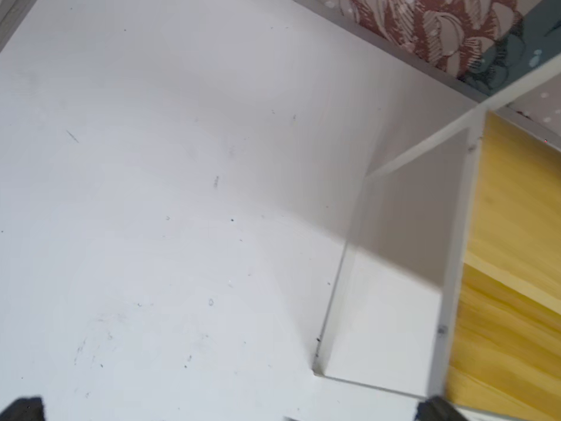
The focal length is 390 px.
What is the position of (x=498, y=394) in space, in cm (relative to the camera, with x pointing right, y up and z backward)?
(12.3, -9.8, -25.3)

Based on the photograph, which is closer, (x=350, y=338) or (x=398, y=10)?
(x=350, y=338)

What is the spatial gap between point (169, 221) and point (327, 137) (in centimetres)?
20.3

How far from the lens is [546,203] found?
1.012 ft

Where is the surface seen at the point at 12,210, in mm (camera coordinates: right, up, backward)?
(-235, 0, -320)

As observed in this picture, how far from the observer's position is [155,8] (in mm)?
420

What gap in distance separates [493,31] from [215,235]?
1.421 feet

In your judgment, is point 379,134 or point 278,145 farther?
point 379,134

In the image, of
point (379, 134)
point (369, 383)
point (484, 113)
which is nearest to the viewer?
point (484, 113)

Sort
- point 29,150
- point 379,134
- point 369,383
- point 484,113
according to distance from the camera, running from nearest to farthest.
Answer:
point 484,113, point 29,150, point 369,383, point 379,134

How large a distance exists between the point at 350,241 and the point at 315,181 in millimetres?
70

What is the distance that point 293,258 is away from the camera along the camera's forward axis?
40.7 cm

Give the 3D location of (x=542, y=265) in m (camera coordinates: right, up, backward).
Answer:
(0.171, -0.033, -0.290)

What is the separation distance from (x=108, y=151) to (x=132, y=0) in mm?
172

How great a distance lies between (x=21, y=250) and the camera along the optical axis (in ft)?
1.036

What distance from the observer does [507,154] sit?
0.309 metres

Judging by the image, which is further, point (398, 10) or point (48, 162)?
point (398, 10)

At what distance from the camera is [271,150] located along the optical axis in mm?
429

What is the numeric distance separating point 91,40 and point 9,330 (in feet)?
0.890

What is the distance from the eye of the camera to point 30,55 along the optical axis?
0.356 meters

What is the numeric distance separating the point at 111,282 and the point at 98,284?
11mm

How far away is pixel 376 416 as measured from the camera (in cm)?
39.9

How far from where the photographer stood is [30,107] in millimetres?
345
